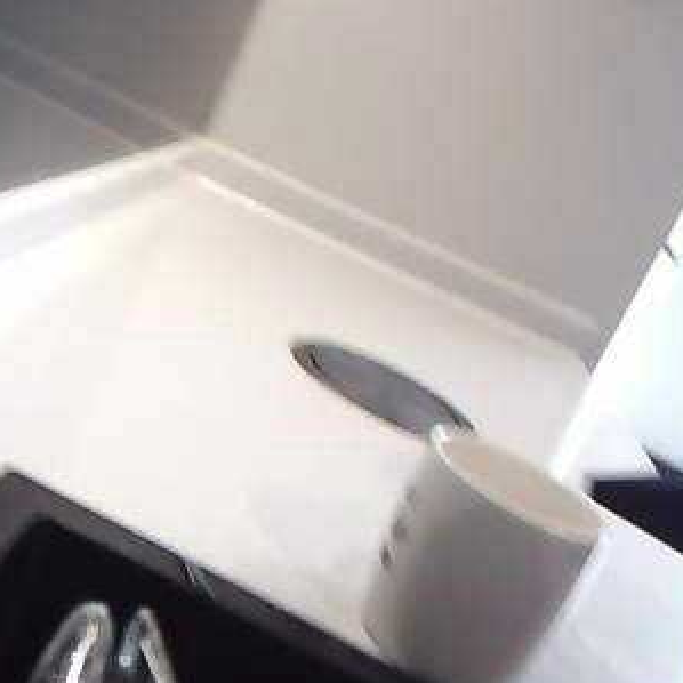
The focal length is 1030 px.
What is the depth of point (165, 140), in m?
1.162
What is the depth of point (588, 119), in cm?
127.6
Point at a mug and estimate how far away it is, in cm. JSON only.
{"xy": [494, 542], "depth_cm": 44.4}
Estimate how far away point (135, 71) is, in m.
0.932
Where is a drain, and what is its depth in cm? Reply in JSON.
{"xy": [366, 382], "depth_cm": 84.2}
